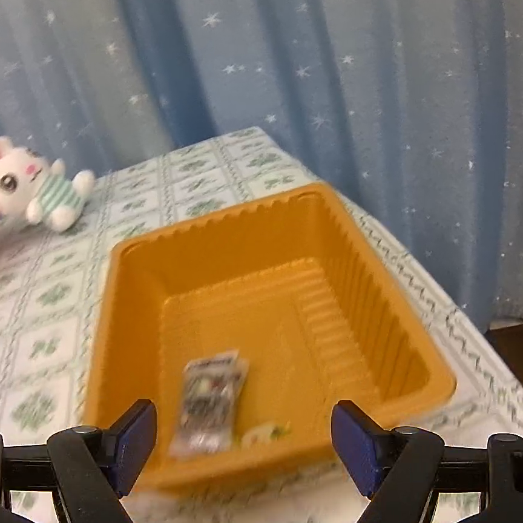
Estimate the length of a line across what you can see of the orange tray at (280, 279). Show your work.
Physical span ≈ 21.3 cm
Edges: (87, 391), (404, 295)
Span in pixels = √((404 − 87)² + (391 − 295)²) = 331 px
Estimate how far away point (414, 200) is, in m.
0.914
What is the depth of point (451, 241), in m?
0.935
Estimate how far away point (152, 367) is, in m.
0.364
